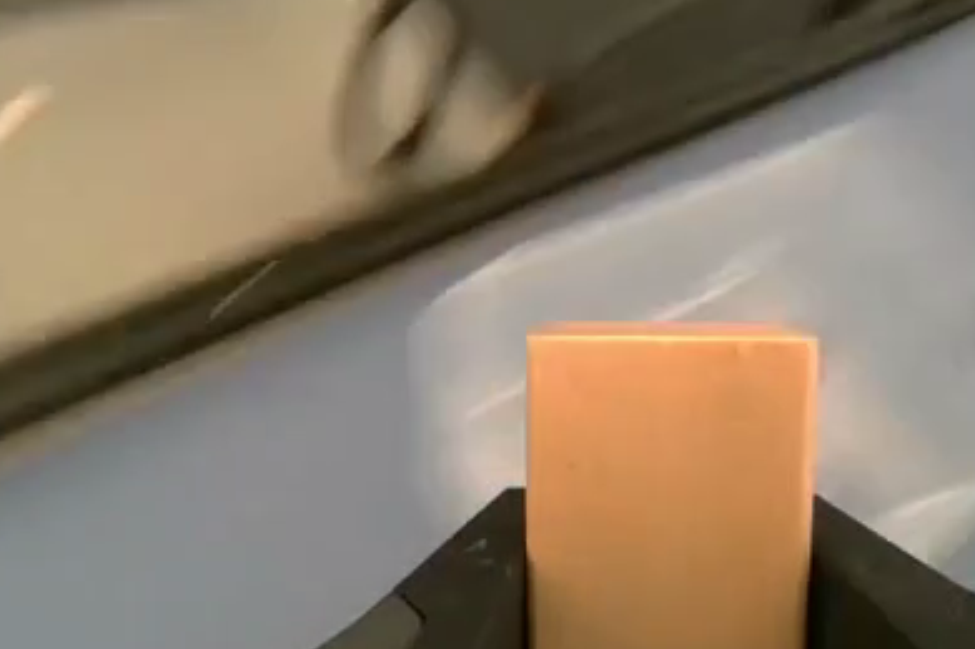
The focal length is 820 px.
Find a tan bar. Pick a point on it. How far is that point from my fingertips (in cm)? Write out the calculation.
Where the fingertips would meet: pixel (648, 541), depth ≈ 11.0 cm
Tan bar: pixel (670, 404), depth ≈ 8.2 cm
Ahead = object depth − fingertip depth = 8.2 − 11.0 = -2.8 cm
Right of the fingertips ≈ 0.0 cm
Down from the fingertips ≈ -1.8 cm
Total distance = √(ahead² + right² + down²) = √((-2.8)² + 0.0² + (-1.8)²) = 3.3 cm
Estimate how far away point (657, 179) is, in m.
0.357
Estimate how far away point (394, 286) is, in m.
0.292
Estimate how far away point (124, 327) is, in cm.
25.4
